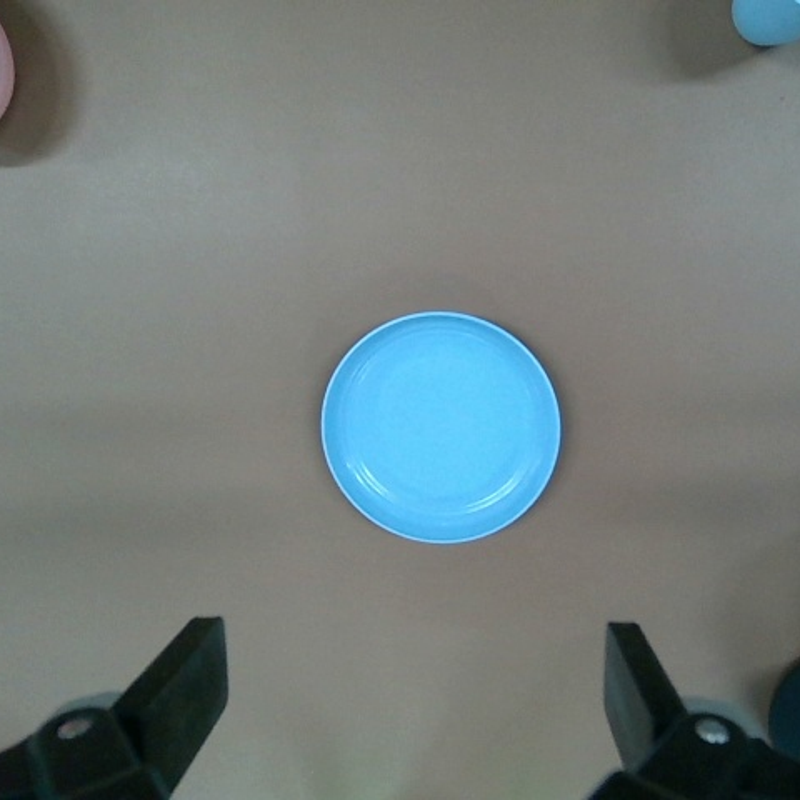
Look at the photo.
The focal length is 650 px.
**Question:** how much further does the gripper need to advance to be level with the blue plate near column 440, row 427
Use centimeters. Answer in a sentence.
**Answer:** Along the gripper's pointing direction, the blue plate near column 440, row 427 lies ahead of the fingertips by 39.3 cm.

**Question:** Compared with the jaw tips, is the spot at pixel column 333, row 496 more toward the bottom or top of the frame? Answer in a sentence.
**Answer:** The spot at pixel column 333, row 496 is closer to the top edge than the jaw tips.

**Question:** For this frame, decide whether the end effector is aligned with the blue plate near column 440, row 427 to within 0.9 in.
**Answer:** yep

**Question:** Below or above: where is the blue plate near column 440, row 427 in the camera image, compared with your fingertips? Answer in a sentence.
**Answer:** In the camera image, the blue plate near column 440, row 427 is above the fingertips.

